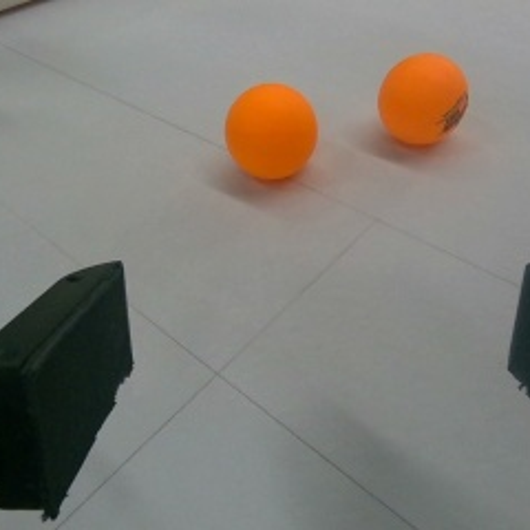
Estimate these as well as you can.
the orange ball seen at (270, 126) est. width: 3.7 centimeters.
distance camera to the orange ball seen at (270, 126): 19.1 centimeters.
